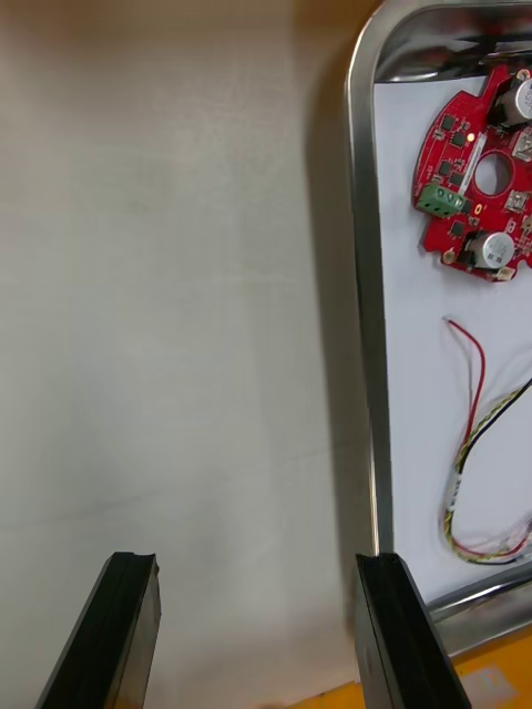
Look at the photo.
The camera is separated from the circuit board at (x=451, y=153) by 19.4 centimeters.
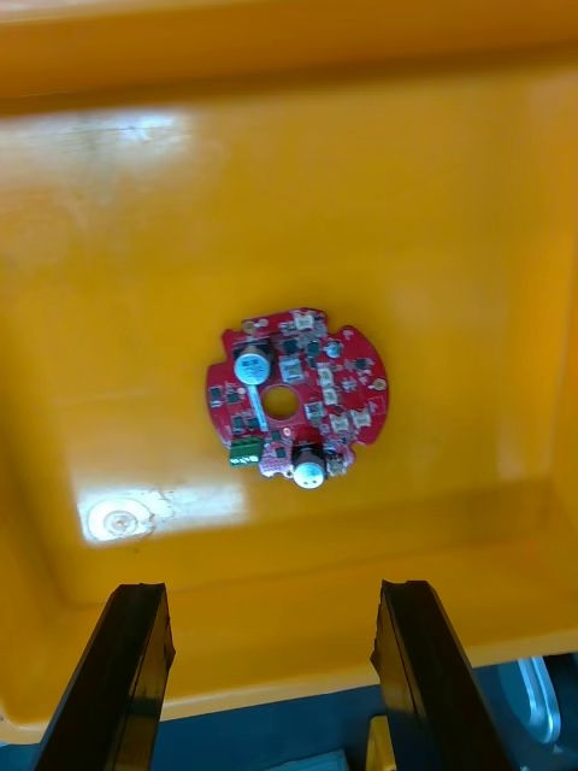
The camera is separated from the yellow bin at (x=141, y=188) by 20.2 centimeters.
